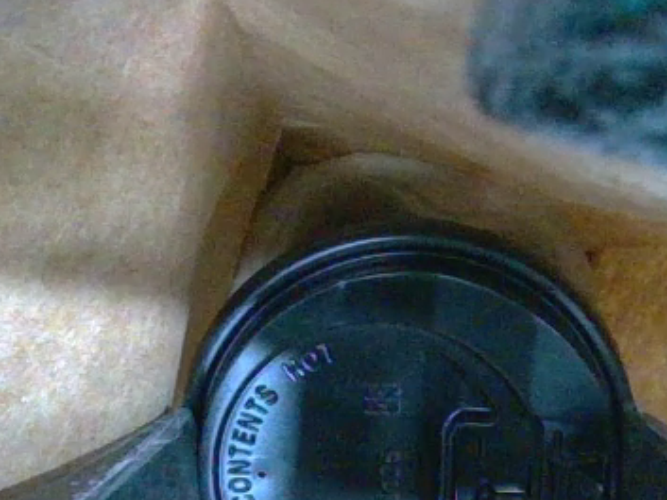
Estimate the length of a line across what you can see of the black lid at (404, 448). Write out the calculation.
True size ≈ 7.2 cm
Edges: (200, 460), (619, 437)
Size in pixels = √((619 - 200)² + (460 - 437)²) = 420 px
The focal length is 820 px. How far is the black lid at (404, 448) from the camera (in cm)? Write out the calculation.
Depth = focal length · true size / size in pixels = 820 · 7.2 / 420 = 14.1 cm
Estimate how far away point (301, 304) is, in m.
0.14
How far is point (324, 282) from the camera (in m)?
0.14
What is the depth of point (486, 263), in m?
0.14
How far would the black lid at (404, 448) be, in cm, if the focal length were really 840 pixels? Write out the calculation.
Depth = focal length · true size / size in pixels = 840 · 7.2 / 420 = 14.4 cm
